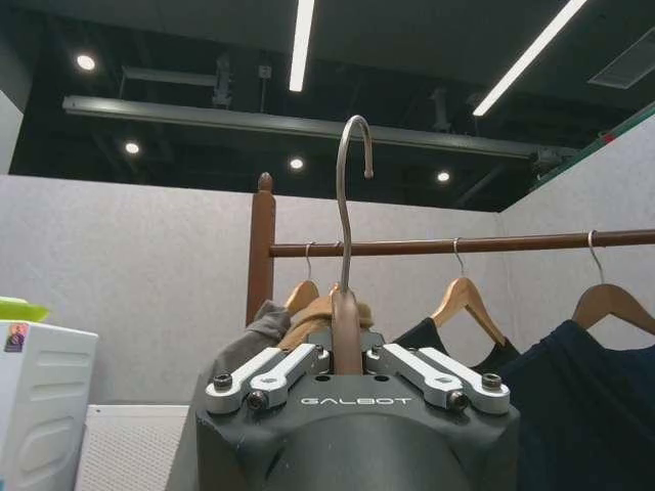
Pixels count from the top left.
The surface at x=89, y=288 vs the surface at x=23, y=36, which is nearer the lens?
the surface at x=89, y=288
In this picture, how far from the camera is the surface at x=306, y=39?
approximately 308 cm
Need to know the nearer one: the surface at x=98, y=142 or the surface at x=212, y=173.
the surface at x=98, y=142
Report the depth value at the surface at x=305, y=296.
approximately 66 cm
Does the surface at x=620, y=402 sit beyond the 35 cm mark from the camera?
yes
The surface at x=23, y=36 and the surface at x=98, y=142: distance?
approximately 129 cm
